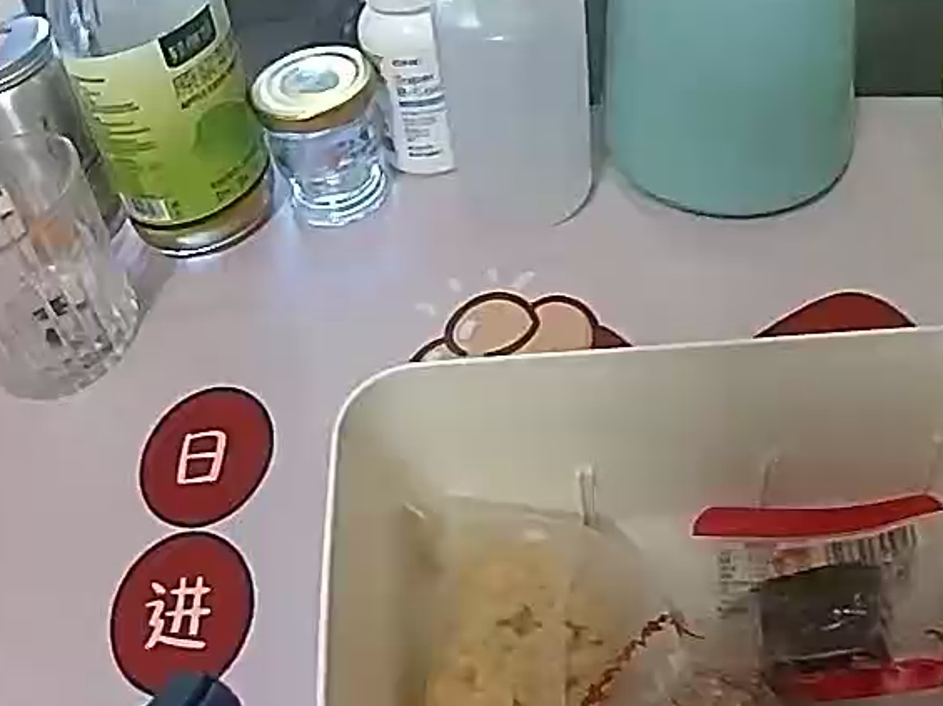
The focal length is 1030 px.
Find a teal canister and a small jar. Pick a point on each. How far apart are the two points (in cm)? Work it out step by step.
Teal canister: at (731, 44), depth ≈ 37.6 cm
Small jar: at (319, 127), depth ≈ 41.4 cm
Gap in the image plane ≈ 17.1 cm
Depth gap = 41.4 − 37.6 = 3.8 cm
Total distance = √(gap in the image plane² + depth gap²) = √(17.1² + 3.8²) = 17.5 cm
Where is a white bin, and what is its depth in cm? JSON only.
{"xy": [358, 620], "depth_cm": 25.8}
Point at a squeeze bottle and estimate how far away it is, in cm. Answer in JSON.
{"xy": [508, 67], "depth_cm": 38.8}
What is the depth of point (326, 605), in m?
0.240
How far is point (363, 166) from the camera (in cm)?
44.2
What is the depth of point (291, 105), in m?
0.411
